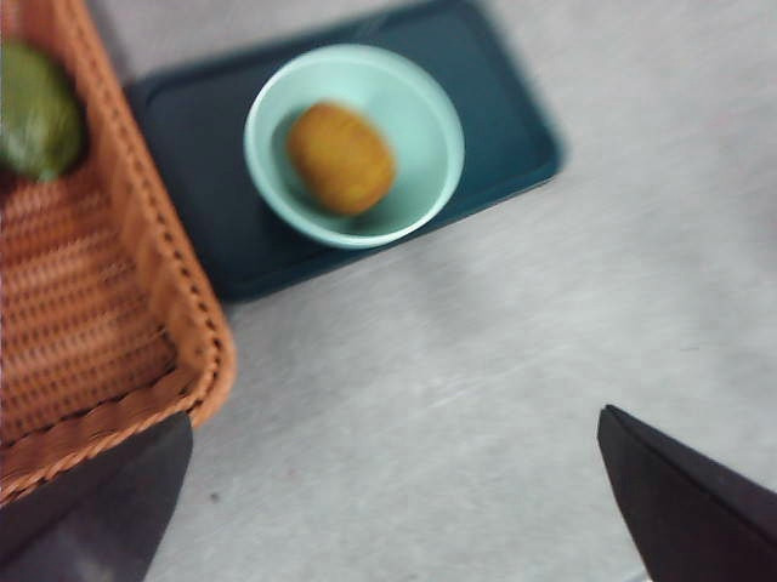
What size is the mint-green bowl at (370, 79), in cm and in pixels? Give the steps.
Real size ~ 12.4 cm
Opposite edges: (278, 70), (429, 220)
Size in the image = sqrt((429 - 278)**2 + (220 - 70)**2) = 213 px
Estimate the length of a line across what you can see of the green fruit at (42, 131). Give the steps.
Real size ~ 7.0 cm
Opposite edges: (42, 53), (42, 180)
Size in the image = 180 - 53 = 127 px
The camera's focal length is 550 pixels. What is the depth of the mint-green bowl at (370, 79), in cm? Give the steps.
Distance = focal length * real size / size in the image = 550 * 12.4 / 213 = 32.0 cm
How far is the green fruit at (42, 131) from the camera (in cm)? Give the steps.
Distance = focal length * real size / size in the image = 550 * 7.0 / 127 = 30.3 cm
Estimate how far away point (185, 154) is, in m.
0.35
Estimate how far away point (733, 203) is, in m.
0.42
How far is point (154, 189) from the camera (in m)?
0.29
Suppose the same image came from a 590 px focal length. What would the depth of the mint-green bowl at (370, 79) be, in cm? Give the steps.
Distance = focal length * real size / size in the image = 590 * 12.4 / 213 = 34.3 cm
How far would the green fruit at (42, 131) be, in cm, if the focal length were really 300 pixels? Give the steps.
Distance = focal length * real size / size in the image = 300 * 7.0 / 127 = 16.5 cm
